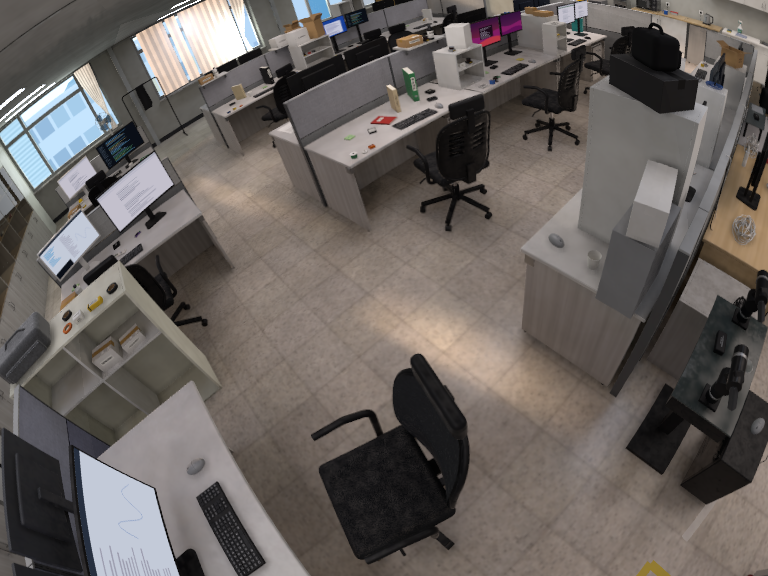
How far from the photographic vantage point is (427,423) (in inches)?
53.07

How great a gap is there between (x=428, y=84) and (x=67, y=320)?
393.7 cm

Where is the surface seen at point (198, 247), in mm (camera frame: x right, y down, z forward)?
(-1958, -428, 3787)

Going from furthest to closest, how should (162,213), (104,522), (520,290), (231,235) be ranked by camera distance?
(231,235)
(162,213)
(520,290)
(104,522)

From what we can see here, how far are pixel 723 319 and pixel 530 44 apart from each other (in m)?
4.496

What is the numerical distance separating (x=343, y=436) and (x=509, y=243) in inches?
75.44

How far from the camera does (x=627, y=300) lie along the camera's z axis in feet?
4.805

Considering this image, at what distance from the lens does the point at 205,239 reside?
3800 mm

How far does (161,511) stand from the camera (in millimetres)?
1288

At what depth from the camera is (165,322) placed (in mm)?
2328

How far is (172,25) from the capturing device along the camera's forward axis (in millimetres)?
6261

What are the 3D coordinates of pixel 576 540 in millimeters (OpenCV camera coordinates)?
(975, 1278, 1518)

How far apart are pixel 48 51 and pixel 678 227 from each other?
4646 mm

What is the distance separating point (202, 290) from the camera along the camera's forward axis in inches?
136.79

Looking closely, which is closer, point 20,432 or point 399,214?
point 20,432

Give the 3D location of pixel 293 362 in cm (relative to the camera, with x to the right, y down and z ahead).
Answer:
(-64.2, 52.9, 268.5)

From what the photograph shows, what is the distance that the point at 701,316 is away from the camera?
1536 mm

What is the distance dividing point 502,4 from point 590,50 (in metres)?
5.397

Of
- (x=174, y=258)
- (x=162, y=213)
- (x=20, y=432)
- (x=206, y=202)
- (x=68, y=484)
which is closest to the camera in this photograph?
(x=20, y=432)

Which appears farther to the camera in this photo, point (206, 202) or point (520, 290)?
point (206, 202)

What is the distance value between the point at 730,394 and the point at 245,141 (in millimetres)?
6608

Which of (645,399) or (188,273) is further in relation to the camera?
(188,273)

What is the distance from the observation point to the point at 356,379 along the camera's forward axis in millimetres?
2484
